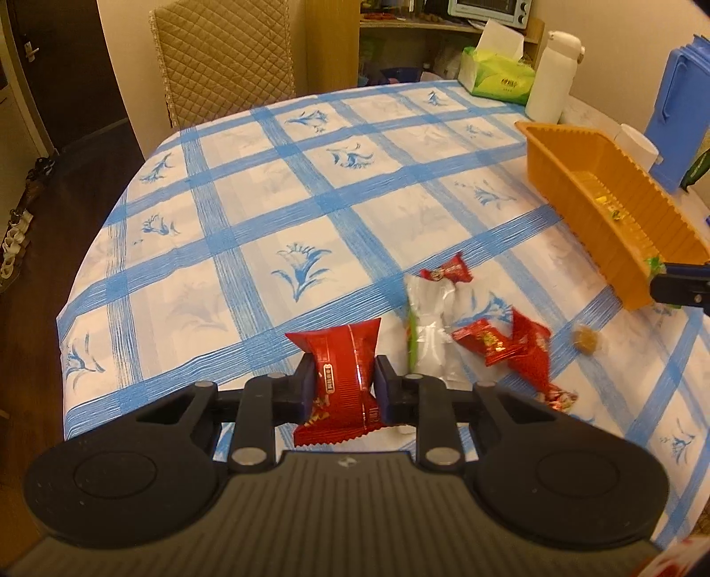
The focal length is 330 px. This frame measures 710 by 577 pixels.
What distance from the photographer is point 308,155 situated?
1.223 ft

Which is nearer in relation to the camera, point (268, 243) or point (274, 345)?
point (274, 345)

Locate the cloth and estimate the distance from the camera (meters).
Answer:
(266, 213), 0.311 meters

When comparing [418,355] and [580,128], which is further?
[580,128]

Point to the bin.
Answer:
(621, 222)

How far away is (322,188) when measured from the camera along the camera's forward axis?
0.334 meters

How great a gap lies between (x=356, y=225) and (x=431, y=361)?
150 millimetres

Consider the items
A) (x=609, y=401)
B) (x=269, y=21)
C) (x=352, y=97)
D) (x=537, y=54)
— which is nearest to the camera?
(x=609, y=401)

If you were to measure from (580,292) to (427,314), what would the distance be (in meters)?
0.176

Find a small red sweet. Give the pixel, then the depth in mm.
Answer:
[447, 271], 250 mm

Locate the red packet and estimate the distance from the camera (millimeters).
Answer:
(342, 377), 138 millimeters

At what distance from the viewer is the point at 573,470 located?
46 millimetres

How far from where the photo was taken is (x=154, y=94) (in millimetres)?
910

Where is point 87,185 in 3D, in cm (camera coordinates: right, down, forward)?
(-166.4, -61.2, 157.1)

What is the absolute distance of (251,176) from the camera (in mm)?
347

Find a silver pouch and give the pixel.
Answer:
[427,337]

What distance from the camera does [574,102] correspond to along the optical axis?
60.9cm

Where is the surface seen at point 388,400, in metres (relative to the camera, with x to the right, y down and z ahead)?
(0.013, 0.038, 0.100)

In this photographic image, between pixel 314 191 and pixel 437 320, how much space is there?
18.8cm

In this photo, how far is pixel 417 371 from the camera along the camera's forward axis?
0.668ft

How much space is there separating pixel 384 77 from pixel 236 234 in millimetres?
1145

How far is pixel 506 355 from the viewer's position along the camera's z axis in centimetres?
20.3
